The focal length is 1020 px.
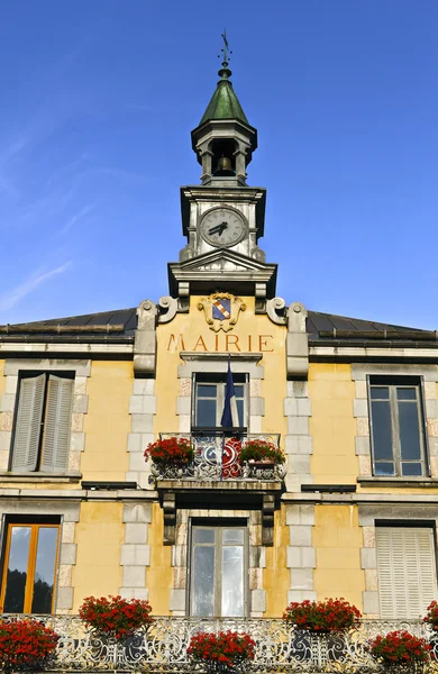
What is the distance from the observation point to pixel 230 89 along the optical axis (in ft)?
88.7

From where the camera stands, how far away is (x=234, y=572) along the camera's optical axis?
19828mm

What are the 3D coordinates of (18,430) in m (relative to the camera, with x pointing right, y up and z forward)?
(-4.13, -1.93, 20.98)

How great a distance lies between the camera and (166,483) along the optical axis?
1953 centimetres

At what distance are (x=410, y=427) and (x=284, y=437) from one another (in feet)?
8.80

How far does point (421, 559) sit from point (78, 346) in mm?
8250

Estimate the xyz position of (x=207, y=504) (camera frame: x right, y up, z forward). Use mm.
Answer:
(-232, -3301, 20047)

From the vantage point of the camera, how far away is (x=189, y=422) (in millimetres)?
20844

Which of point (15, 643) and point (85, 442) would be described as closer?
point (15, 643)

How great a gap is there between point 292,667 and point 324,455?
14.6 feet

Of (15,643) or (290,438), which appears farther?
(290,438)

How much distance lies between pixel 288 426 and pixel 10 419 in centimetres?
569

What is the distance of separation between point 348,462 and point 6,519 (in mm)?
6920

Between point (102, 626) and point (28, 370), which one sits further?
point (28, 370)

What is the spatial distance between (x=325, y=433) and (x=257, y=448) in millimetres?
1886

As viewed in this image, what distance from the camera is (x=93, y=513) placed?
20047 millimetres

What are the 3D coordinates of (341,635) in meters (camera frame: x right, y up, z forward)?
(2.20, -5.33, 18.22)

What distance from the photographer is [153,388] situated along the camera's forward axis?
21281mm

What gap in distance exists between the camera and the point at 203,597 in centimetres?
1961

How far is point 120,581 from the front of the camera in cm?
1948

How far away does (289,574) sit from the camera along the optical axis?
19531 mm
